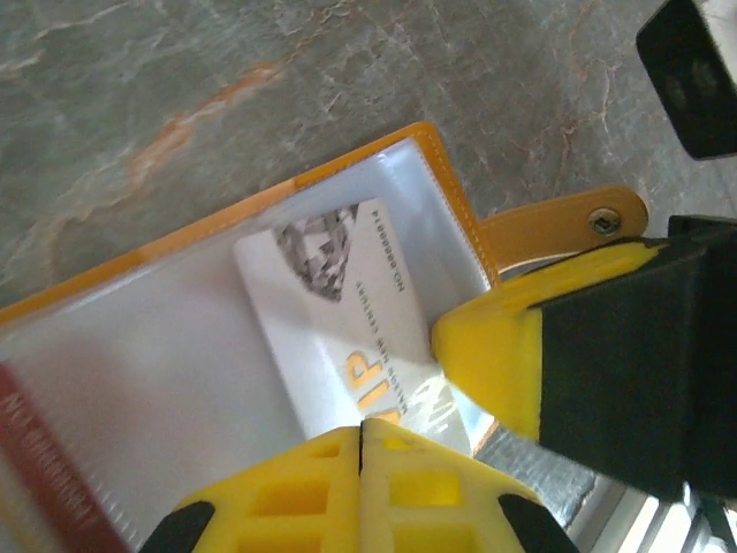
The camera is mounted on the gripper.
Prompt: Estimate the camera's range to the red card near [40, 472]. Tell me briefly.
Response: It's roughly 85 mm from the lens.

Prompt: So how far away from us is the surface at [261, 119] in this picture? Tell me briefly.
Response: Around 124 mm.

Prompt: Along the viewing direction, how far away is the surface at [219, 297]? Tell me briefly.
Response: The depth is 103 mm.

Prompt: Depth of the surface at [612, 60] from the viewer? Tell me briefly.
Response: About 267 mm.

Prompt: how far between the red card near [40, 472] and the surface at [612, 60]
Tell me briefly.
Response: My estimate is 324 mm.

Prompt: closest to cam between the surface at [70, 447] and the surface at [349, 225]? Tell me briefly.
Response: The surface at [70, 447] is closest.

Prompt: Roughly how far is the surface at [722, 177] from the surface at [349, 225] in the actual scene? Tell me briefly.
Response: It comes to 381 mm.

